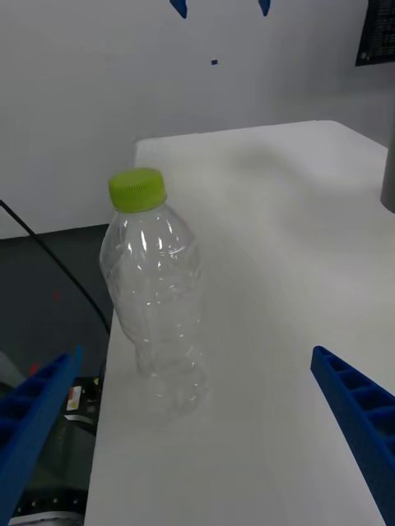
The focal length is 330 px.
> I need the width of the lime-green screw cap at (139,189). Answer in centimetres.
I'd say 3.0 cm.
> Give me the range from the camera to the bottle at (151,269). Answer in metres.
Looks like 0.188 m.
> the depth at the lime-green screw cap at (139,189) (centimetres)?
Somewhere near 17.1 cm.
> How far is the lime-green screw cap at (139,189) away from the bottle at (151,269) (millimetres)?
Roughly 46 mm.
